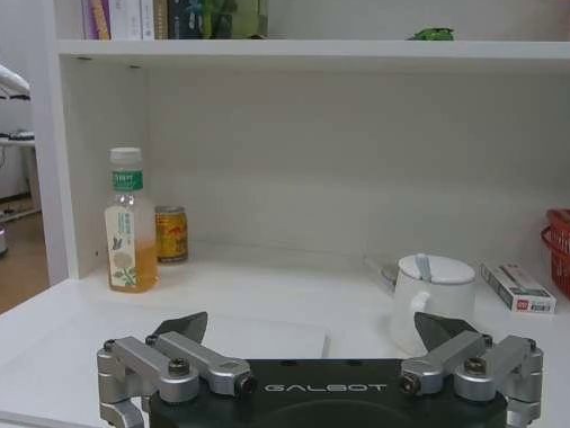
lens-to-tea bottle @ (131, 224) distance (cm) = 60.3
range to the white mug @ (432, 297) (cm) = 46.3
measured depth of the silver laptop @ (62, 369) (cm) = 42.7
